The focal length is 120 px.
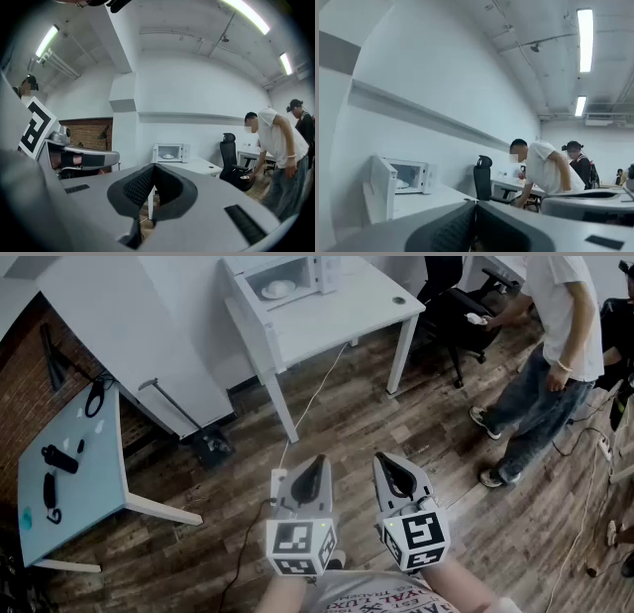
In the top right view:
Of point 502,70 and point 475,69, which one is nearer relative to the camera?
point 475,69

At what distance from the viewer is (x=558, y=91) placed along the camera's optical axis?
3008mm

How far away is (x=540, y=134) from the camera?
448.2cm

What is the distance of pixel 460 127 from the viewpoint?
5.053ft

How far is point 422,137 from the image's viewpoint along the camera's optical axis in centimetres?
114.1

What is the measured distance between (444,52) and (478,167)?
1353mm

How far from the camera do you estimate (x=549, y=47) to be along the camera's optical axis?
6.338 feet

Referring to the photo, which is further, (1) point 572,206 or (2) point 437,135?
(2) point 437,135

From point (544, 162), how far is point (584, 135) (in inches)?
164.87

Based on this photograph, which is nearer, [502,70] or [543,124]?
[502,70]

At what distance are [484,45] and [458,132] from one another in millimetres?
1420

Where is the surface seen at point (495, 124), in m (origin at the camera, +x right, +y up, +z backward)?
(0.282, 0.027, -1.883)

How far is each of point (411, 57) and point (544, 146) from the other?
1373mm

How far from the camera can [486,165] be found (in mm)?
1559

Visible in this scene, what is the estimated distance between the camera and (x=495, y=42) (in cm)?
196.0

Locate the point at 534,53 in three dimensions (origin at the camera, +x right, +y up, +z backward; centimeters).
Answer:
(111.5, 145.5, -215.2)

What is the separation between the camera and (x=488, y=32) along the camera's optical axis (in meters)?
1.796

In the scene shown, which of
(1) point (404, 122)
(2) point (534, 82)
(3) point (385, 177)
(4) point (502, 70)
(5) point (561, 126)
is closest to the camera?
(3) point (385, 177)

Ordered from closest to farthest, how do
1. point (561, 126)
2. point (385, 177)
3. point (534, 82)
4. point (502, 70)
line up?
1. point (385, 177)
2. point (502, 70)
3. point (534, 82)
4. point (561, 126)

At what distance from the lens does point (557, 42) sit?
5.843ft

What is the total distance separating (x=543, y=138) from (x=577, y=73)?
106.92 inches

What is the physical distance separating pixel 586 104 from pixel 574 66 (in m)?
1.796

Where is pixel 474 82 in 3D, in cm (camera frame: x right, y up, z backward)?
(-2.6, 55.6, -155.3)
